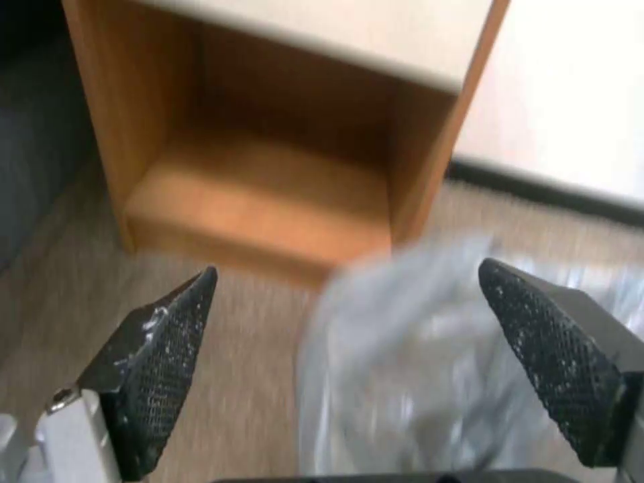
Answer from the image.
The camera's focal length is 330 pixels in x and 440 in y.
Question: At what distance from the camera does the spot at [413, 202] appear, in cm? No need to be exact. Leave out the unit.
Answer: 41

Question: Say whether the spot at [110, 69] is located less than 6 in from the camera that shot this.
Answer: no

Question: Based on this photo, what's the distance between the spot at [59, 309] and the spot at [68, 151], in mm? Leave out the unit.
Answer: 205

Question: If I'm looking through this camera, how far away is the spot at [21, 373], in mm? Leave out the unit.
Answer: 356

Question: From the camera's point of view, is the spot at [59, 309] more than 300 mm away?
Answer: yes

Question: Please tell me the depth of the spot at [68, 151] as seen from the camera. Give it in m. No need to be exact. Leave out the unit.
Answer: 0.50

